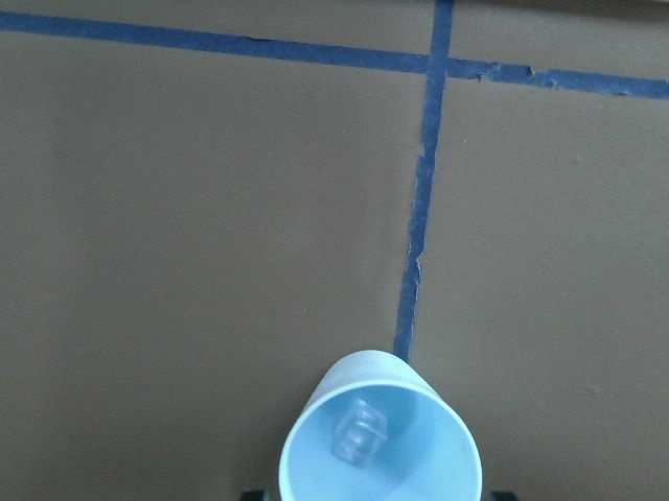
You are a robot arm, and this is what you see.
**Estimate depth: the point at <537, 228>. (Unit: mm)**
About 257 mm

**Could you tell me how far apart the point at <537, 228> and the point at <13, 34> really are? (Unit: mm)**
About 297 mm

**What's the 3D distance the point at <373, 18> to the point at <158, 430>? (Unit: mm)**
About 251 mm

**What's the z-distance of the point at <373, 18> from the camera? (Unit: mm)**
About 251 mm

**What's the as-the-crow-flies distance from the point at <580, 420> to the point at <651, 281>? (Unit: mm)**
About 84 mm

